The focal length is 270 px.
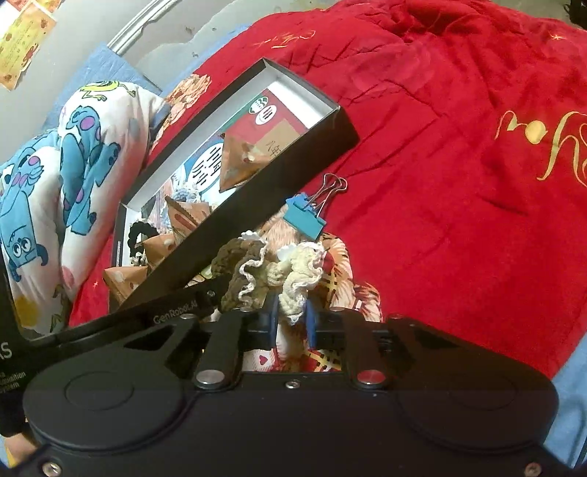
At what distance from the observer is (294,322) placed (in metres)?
0.125

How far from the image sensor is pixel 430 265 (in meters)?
0.130

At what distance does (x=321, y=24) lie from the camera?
1.218 ft

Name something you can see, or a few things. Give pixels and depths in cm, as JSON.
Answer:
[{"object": "blue binder clip", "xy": [304, 219], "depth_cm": 18.5}, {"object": "cream scrunchie", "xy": [297, 278], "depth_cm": 13.5}, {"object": "red blanket", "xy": [458, 183], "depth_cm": 13.9}]

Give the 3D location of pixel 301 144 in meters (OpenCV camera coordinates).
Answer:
(0.007, -0.062, 0.190)

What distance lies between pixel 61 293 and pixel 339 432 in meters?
0.680

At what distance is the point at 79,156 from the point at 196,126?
28.4 centimetres

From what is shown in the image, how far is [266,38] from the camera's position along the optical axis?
48.8 cm

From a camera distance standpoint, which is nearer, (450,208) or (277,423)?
(277,423)

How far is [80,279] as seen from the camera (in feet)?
1.457

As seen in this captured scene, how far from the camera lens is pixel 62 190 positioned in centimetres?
41.7

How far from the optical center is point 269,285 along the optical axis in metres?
0.143

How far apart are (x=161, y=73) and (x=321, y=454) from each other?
1344 mm

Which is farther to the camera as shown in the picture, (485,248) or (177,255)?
(177,255)

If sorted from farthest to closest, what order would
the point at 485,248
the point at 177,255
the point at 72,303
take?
1. the point at 72,303
2. the point at 177,255
3. the point at 485,248

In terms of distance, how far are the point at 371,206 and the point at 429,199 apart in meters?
0.038

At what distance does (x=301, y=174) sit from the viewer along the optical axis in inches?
8.14

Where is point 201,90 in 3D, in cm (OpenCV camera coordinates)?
(-19.9, -30.8, 52.2)
